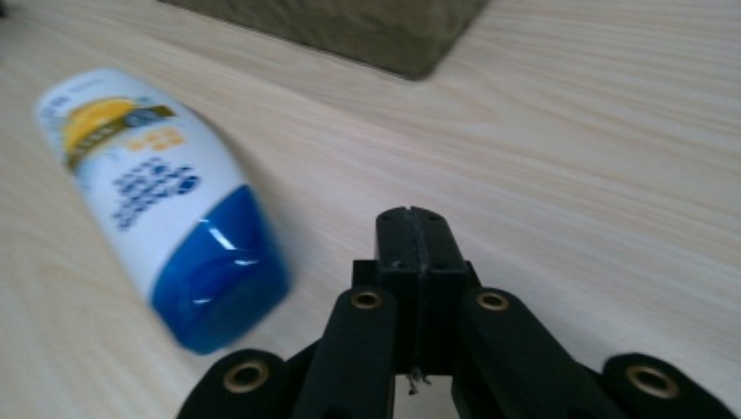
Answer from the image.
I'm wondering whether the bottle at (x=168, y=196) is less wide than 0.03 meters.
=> no
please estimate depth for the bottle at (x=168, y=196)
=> approx. 14.0 centimeters
